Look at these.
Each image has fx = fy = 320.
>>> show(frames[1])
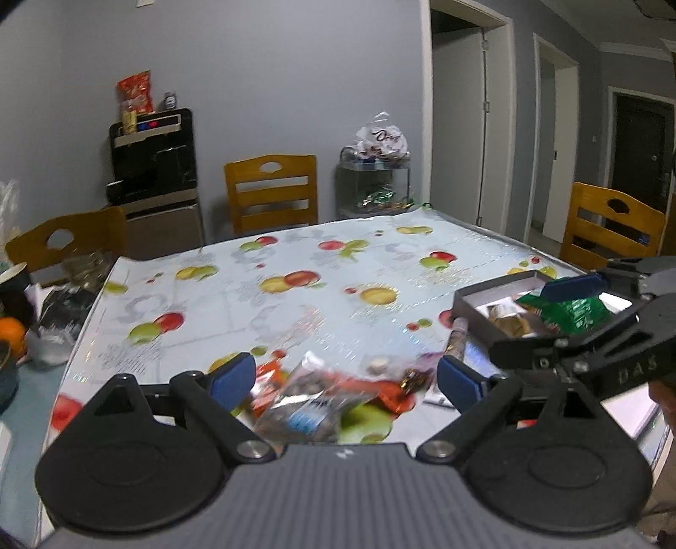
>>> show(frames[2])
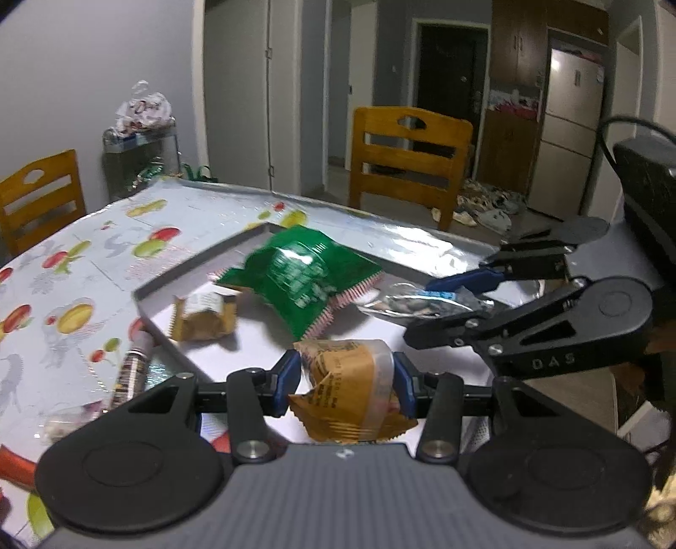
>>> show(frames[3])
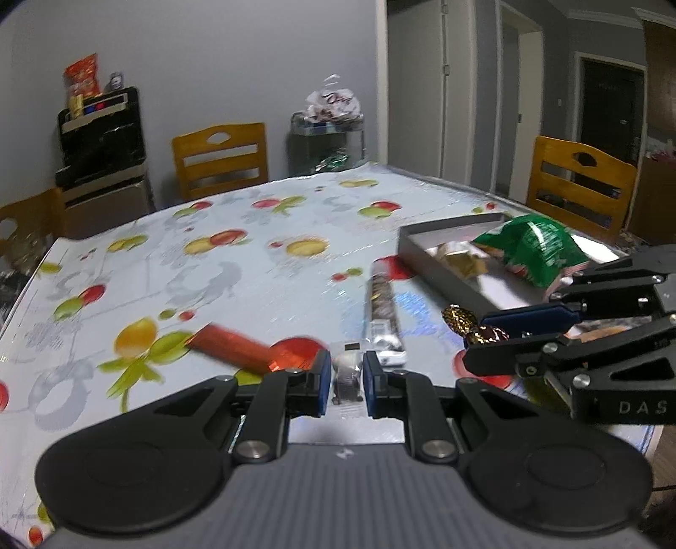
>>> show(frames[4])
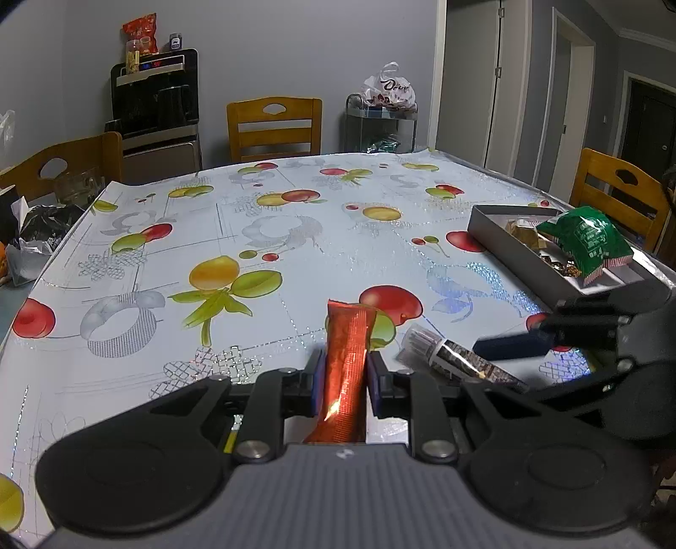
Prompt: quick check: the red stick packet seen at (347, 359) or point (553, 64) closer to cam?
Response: The red stick packet seen at (347, 359)

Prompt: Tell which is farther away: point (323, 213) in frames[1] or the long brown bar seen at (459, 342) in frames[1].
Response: Point (323, 213) in frames[1]

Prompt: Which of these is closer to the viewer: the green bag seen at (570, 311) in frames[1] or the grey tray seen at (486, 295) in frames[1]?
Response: The green bag

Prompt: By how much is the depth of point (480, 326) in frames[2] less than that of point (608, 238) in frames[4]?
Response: 12.6 cm

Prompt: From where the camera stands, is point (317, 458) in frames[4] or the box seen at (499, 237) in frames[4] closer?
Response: Point (317, 458) in frames[4]

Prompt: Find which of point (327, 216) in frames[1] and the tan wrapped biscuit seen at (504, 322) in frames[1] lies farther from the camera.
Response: Point (327, 216) in frames[1]

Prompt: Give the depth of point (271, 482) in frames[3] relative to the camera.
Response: 4.8 cm

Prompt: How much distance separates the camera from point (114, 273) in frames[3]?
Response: 37.8 cm

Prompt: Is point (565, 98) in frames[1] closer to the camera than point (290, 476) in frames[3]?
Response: No

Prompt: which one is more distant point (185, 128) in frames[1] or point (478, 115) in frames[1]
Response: Point (478, 115) in frames[1]

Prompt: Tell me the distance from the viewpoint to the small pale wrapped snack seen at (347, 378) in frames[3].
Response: 14.8 cm

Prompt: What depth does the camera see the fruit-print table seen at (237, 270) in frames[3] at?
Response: 37.3 cm

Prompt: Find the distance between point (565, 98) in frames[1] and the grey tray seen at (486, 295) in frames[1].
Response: 343.4 cm

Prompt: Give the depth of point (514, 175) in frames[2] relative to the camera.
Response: 284.6 cm

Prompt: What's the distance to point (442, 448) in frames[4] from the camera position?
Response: 5.8 cm

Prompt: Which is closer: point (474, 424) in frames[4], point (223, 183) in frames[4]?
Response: Point (474, 424) in frames[4]

